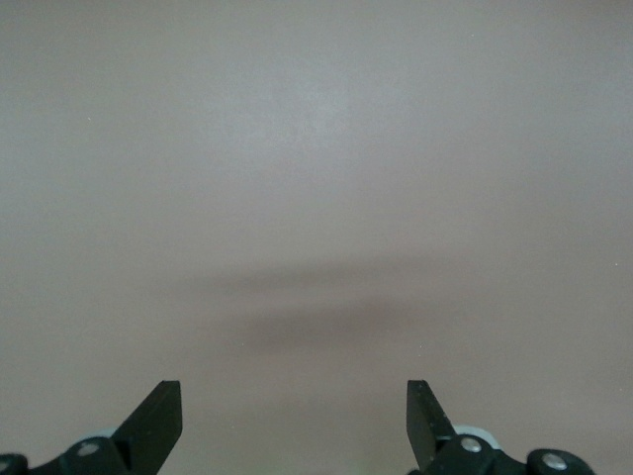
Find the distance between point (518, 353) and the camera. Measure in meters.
0.634 m
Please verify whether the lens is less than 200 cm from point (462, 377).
Yes
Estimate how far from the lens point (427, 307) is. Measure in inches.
24.3 in
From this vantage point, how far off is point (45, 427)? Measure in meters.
0.639 m
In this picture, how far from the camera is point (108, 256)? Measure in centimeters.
59.3 cm
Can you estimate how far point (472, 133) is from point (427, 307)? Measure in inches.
10.9 in
